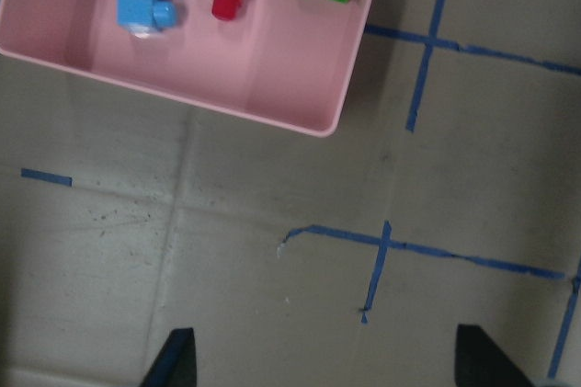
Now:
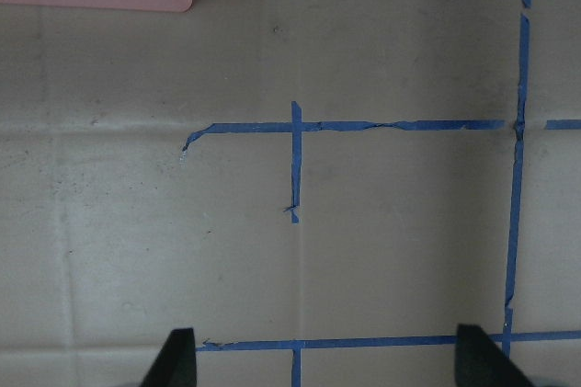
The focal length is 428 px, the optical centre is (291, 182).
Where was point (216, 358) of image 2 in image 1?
out of view
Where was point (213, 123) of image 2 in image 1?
[313, 224]
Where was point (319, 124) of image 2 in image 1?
[404, 244]
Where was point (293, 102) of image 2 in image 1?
[386, 221]
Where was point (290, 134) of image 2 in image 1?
[377, 247]
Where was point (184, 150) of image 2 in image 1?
[283, 242]
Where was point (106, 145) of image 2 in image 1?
[217, 224]
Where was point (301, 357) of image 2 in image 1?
out of view
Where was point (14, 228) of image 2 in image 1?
[121, 276]
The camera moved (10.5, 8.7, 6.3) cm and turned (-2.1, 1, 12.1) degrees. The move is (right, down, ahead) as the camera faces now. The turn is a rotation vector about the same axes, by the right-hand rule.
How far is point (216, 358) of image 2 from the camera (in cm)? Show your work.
Match in image 1: out of view, so can't triangulate
Depth by eye ≈ 47.2 cm
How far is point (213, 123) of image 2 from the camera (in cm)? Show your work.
Match in image 1: (313, 224)
Lens distortion: small
With the camera's turn undone = (313, 224) rotated by (2.1, -1, -12.1) degrees = (312, 204)
Parallax in x = 312 - 213 = 99 px
Pixels from centre = 312 - 291 = 21 px
Depth = (focal length * move right - pixels from centre * move ahead) / parallax = (428 * 10.5 - 21 * 6.3) / 99 = (4494 - 132.3) / 99 = 4361.7 / 99 = 44.1 cm
